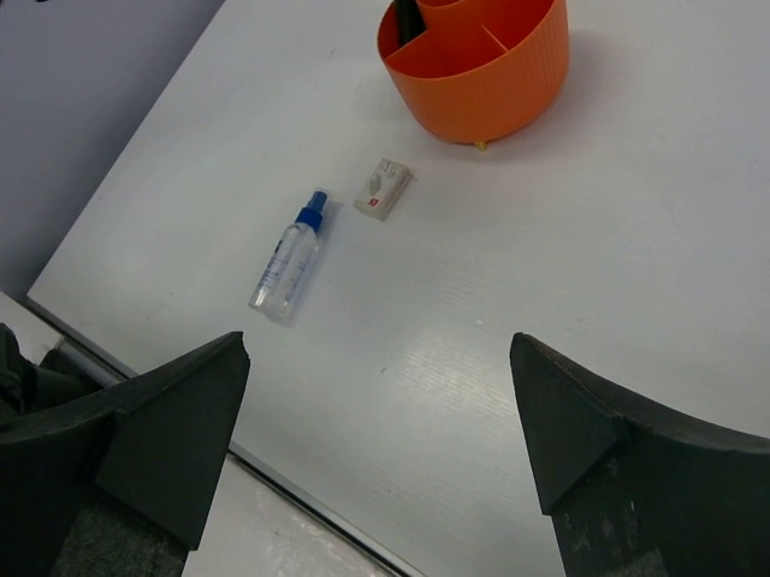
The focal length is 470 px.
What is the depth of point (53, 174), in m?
0.659
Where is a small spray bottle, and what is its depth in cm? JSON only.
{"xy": [282, 281], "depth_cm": 42.6}
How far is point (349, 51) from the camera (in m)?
0.558
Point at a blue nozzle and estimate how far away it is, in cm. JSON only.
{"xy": [311, 215], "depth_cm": 44.2}
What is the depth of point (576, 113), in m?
0.396
